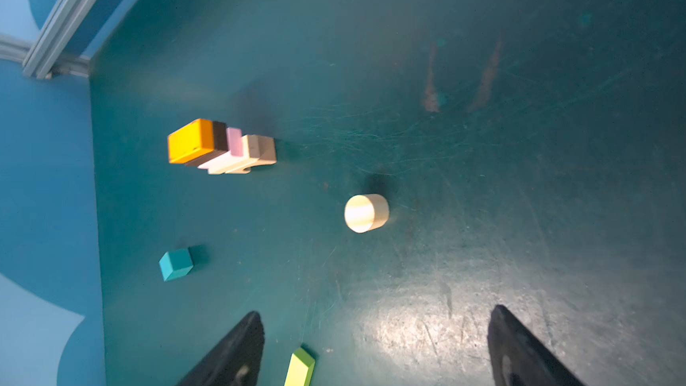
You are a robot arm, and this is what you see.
Q1. If the image is revealed gradually from the bottom up, which of the tan cylinder at <365, 213> or the orange brick at <190, 141> appears first?
A1. the tan cylinder

Q2. If the frame were rotated by two half-turns, where would the orange brick at <190, 141> sit relative to the tan cylinder at <365, 213>, left or right?
A2. left

Q3. Were this image turned on its side clockwise, would the orange brick at <190, 141> be shown above or below the tan cylinder at <365, 213>?
A3. above

